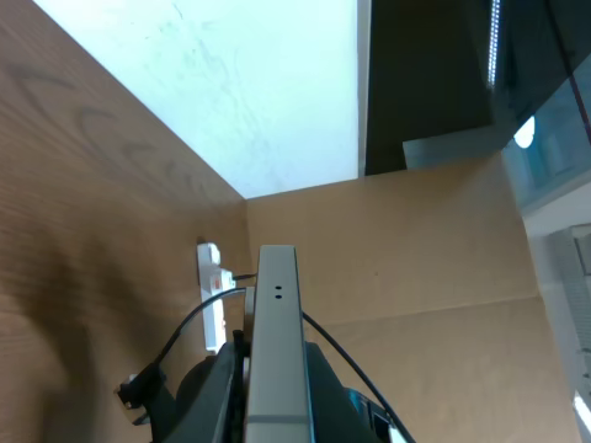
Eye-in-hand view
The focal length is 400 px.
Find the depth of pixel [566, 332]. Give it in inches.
Looks like 127.2 inches.
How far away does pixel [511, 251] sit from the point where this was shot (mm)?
Approximately 1086 millimetres.
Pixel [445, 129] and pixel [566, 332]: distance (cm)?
Somewhere around 303.5 centimetres.
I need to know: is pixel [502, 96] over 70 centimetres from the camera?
yes
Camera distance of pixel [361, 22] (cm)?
Around 55.3 centimetres.
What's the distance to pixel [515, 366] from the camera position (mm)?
Depth: 1027 millimetres.
